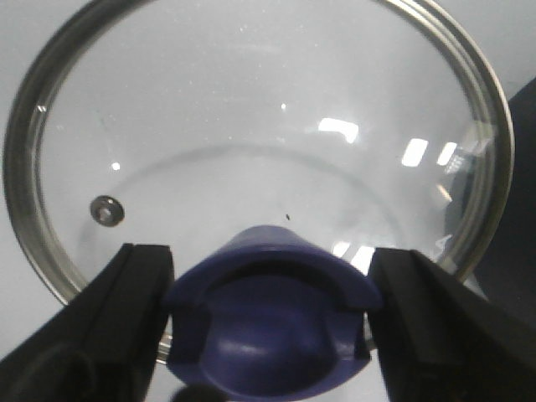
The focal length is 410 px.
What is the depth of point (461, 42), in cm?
20.7
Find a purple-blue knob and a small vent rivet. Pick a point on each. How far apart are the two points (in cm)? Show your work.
Purple-blue knob: at (272, 314), depth ≈ 9.9 cm
Small vent rivet: at (105, 210), depth ≈ 20.6 cm
Offset across the image ≈ 8.4 cm
Depth offset = 20.6 - 9.9 = 10.7 cm
Straight-line distance = √(offset across the image² + depth offset²) = √(8.4² + 10.7²) = 13.6 cm
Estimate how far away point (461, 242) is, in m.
0.213
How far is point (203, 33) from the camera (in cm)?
19.6
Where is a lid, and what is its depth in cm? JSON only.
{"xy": [252, 135], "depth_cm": 20.7}
